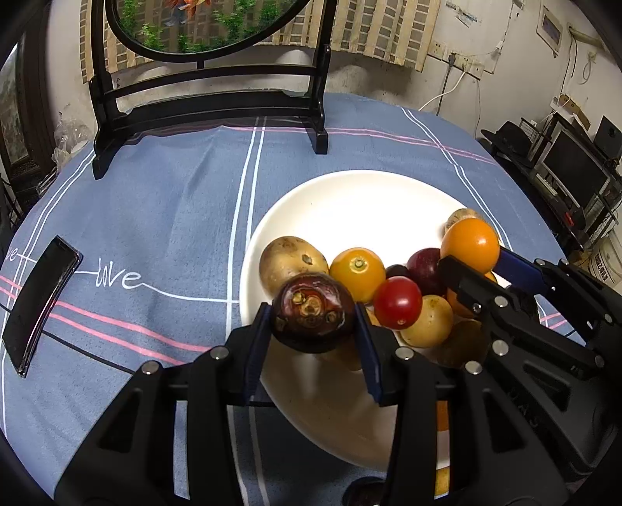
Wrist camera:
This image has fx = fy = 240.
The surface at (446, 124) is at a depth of 450 millimetres.
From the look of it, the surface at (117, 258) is 152 millimetres from the camera.
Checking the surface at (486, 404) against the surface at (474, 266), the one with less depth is the surface at (486, 404).
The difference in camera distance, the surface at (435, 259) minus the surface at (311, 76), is -127 millimetres.
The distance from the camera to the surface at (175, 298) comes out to 156 millimetres.
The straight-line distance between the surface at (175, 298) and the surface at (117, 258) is 68 millimetres.
